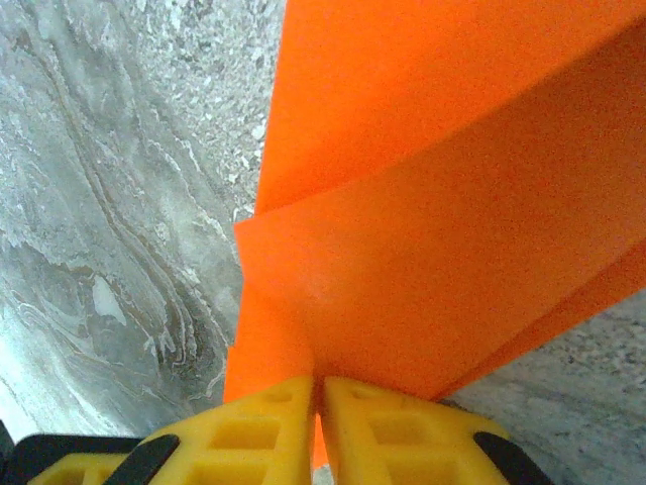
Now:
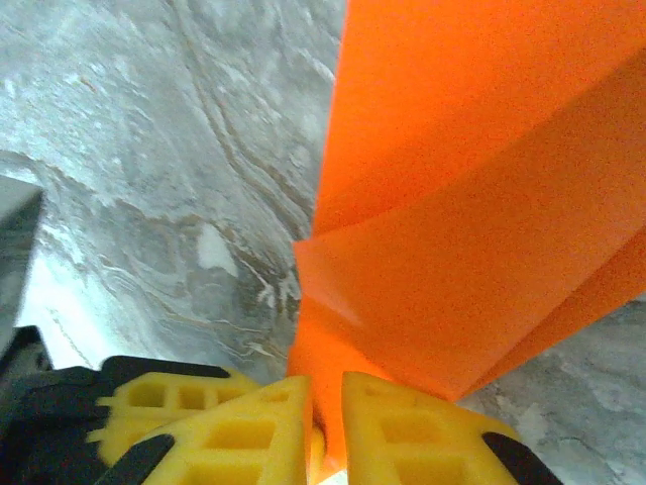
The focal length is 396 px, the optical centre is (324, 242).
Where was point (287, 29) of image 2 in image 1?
[142, 122]
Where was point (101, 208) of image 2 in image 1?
[10, 248]
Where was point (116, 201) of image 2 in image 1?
[22, 243]
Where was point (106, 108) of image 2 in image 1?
[6, 158]
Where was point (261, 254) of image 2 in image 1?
[142, 309]
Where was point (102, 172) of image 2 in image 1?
[8, 215]
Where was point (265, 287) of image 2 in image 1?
[148, 338]
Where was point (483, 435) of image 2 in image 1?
on the gripper
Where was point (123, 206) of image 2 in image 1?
[29, 249]
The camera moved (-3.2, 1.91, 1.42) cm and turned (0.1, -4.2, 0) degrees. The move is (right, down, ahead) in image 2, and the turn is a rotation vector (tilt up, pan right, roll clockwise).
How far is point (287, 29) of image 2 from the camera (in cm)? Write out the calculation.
Same point in image 1: (142, 122)
Lens distortion: small
Corrected for the turn = (142, 122) rotated by (-0.1, 4.2, 0) degrees = (176, 126)
Disparity in x = 176 - 287 = -111 px
Pixels from centre = 176 - 324 = -148 px
Depth = (focal length * move right - pixels from centre * move ahead) / disparity = (396 * (-3.2) - (-148) * 1.42) / (-111) = (-1267.2 - (-210.16)) / (-111) = -1057.04 / (-111) = 9.5 cm
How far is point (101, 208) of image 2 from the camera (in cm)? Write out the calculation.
Same point in image 1: (10, 248)
Lens distortion: small
Corrected for the turn = (10, 248) rotated by (-0.1, 4.2, 0) degrees = (55, 248)
Disparity in x = 55 - 101 = -46 px
Pixels from centre = 55 - 324 = -269 px
Depth = (focal length * move right - pixels from centre * move ahead) / disparity = (396 * (-3.2) - (-269) * 1.42) / (-46) = (-1267.2 - (-381.98)) / (-46) = -885.22 / (-46) = 19.2 cm
